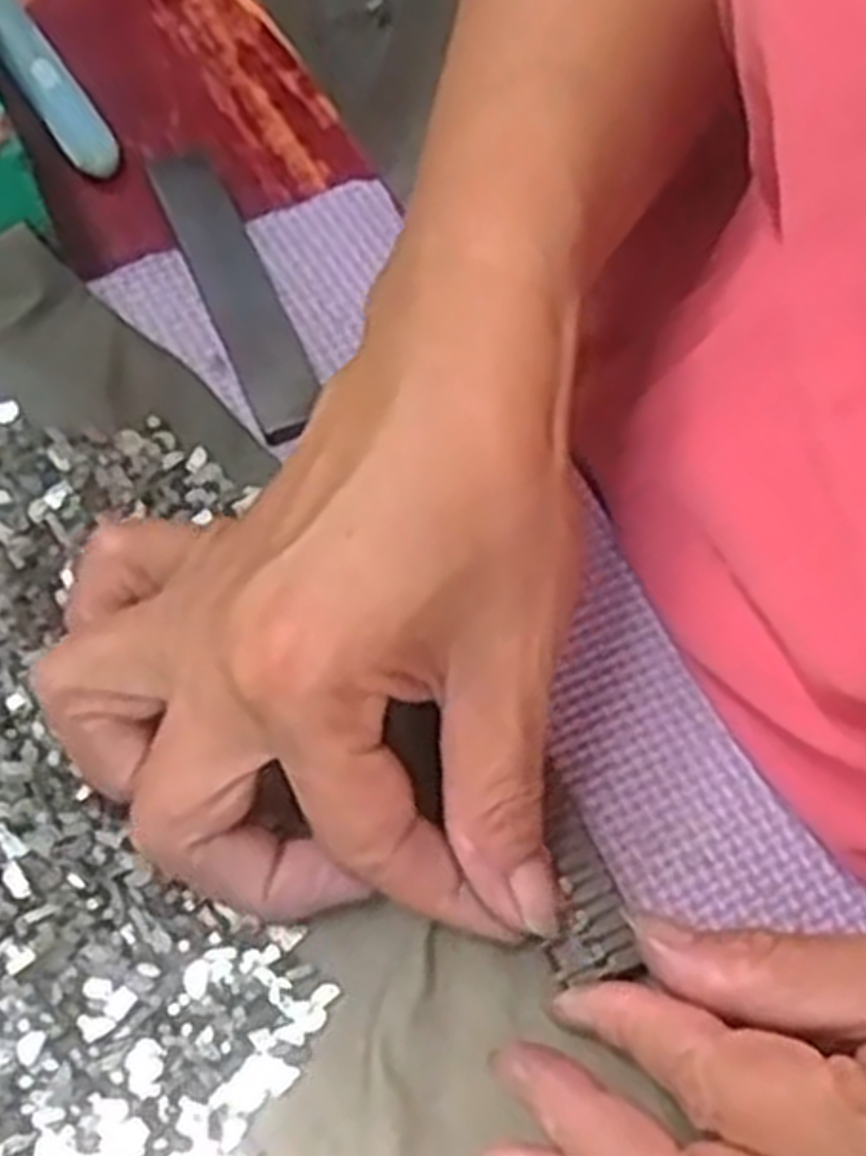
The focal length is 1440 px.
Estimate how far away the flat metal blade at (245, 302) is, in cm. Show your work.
Edges: (177, 155), (302, 432)
Real size ≈ 8.0 cm
Apparent size = √((302 - 177)² + (432 - 155)²) = 304 px
Depth = focal length × real size / apparent size = 1440 × 8.0 / 304 = 37.9 cm
